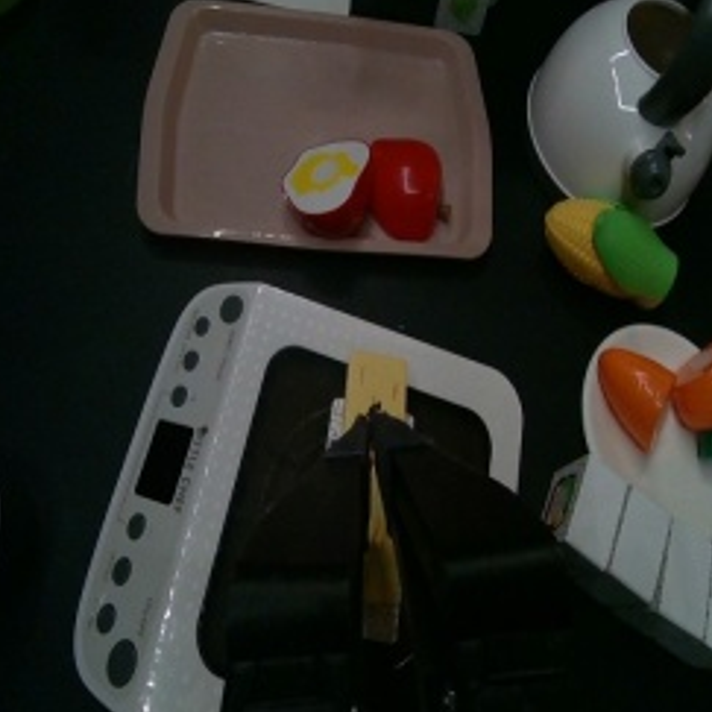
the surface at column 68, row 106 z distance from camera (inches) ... 12
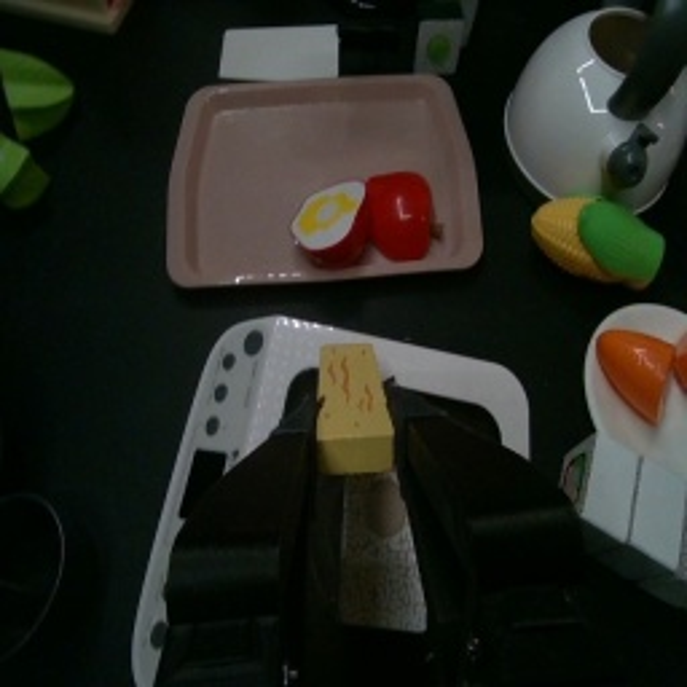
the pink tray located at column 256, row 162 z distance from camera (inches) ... 13
